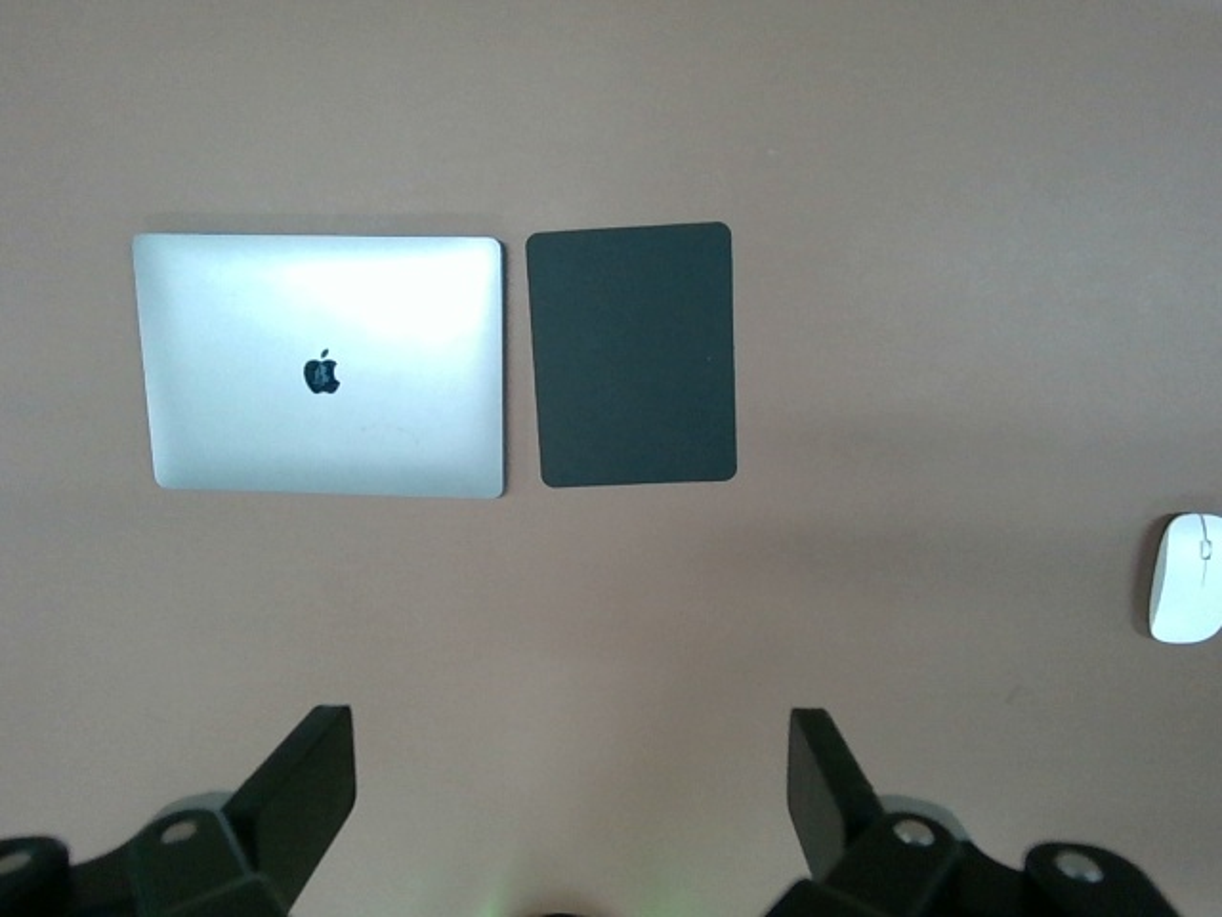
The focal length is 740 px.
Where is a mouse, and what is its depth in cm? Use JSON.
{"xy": [1186, 593], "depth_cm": 60.4}
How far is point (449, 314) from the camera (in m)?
0.597
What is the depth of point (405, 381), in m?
0.609
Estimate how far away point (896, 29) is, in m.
0.557
